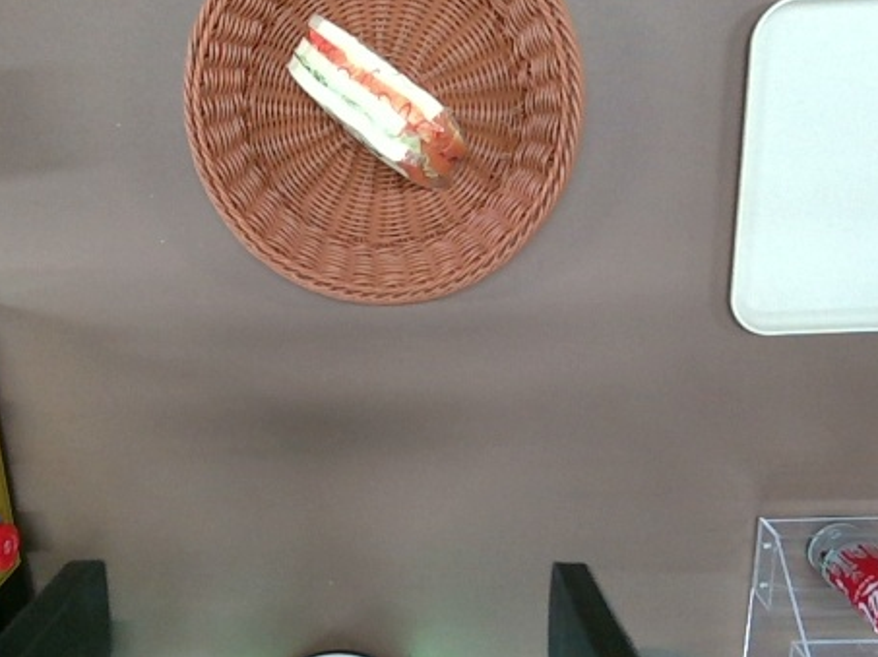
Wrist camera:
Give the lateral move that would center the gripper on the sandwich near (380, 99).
Taken left-right from the claw, the sandwich near (380, 99) is located 7 mm to the right.
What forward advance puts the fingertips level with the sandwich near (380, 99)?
Only counting the approach direction, the sandwich near (380, 99) is forward of the fingertip plane by 368 mm.
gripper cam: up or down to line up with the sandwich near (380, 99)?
Aiming the end effector at the sandwich near (380, 99) requires, in the camera image, a move up.
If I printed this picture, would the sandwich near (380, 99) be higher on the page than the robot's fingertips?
Yes.
